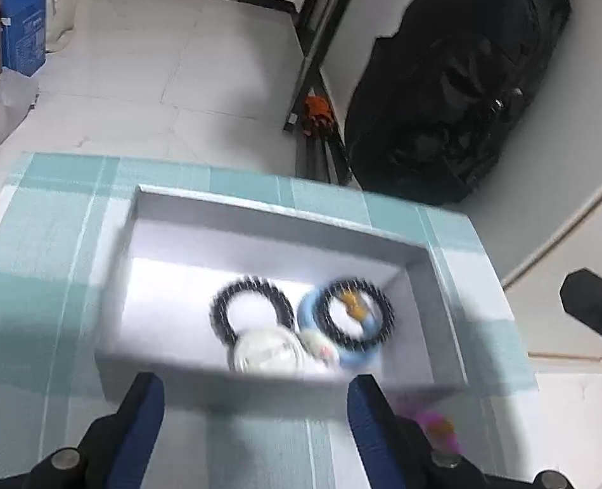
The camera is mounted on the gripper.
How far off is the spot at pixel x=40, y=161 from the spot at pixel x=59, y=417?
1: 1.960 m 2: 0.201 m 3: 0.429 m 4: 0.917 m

2

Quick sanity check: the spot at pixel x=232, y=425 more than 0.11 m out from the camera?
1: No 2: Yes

2

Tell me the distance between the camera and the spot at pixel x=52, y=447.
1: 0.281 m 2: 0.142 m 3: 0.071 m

2

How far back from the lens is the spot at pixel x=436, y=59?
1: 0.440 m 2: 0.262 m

1

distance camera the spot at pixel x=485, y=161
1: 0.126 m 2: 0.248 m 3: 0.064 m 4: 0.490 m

4

